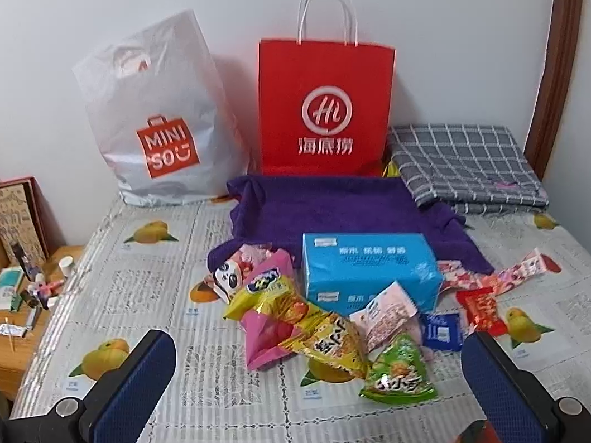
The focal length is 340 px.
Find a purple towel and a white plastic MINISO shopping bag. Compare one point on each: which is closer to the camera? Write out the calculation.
Purple towel: pixel (277, 208), depth: about 56.3 cm
White plastic MINISO shopping bag: pixel (162, 123), depth: about 47.5 cm
Comparison: 47.5 < 56.3
Closer to the camera: white plastic MINISO shopping bag
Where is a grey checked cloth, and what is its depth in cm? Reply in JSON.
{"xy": [475, 168], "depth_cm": 65.0}
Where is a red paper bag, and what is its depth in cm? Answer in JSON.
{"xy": [323, 95], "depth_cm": 53.1}
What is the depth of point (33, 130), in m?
0.544
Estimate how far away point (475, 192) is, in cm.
57.2
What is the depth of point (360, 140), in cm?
58.6
